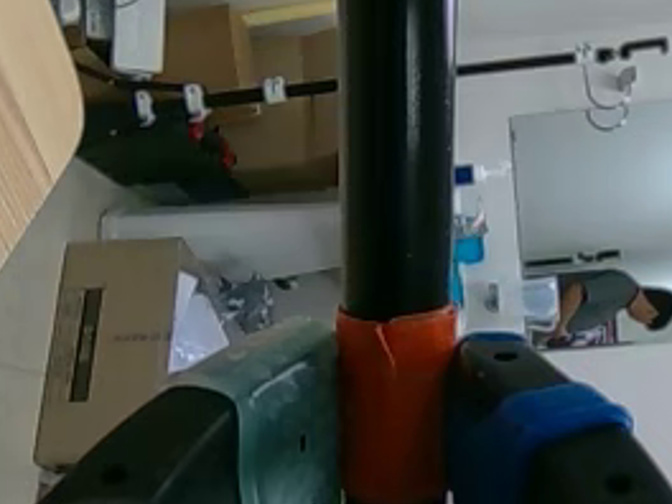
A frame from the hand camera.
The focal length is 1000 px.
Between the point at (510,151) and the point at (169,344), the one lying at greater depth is the point at (510,151).
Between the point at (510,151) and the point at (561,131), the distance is 0.14m.
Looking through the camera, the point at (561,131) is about 2.55m away.
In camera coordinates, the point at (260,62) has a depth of 2.45m.
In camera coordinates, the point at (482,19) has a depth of 2.53m.
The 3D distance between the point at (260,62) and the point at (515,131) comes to 0.66m.
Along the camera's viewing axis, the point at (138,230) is 2.39m out.
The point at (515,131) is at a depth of 2.58m.
